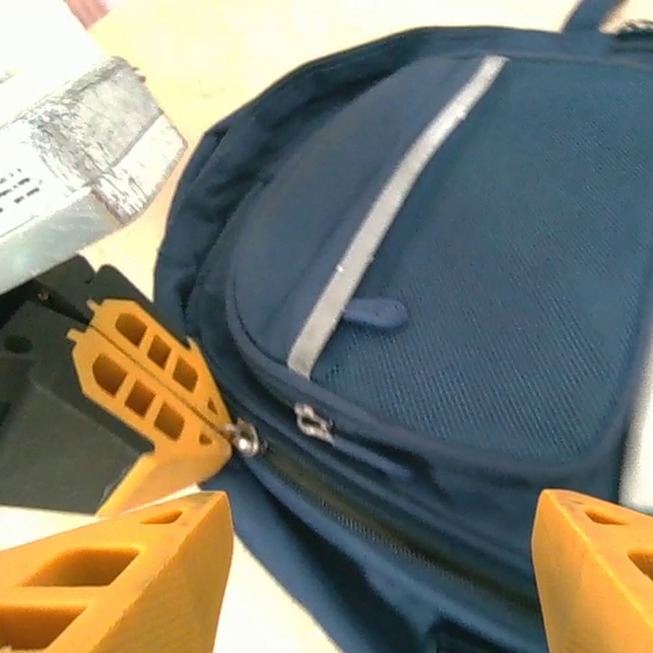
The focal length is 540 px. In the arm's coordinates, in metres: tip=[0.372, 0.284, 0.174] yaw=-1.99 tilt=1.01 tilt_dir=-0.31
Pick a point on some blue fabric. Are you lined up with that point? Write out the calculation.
Blue fabric: pixel (378, 588)
Going straight down, the gripper lands at: (431, 570)
Error right in the image ≈ -0.019 m
Error up in the image ≈ -0.004 m
Image right, in the arm's axes = (cos(yaw), sin(yaw)) = (cos(-1.99), sin(-1.99)) = (-0.407, -0.913)
Image up, in the arm's axes = (-sin(yaw), cos(yaw)) = (0.913, -0.407)
Move = error right * image right + error up * image up = -0.019 * (-0.407, -0.913) + (-0.004) * (0.913, -0.407) = (0.004, 0.019) m
Target = tip + move = (0.372, 0.284) + (0.004, 0.019) = (0.376, 0.303) m
Distance to move = sqrt(0.004^2 + 0.019^2) = 0.019 m
Lined up (within 0.02 m)? 0.019 < 0.02, so yes
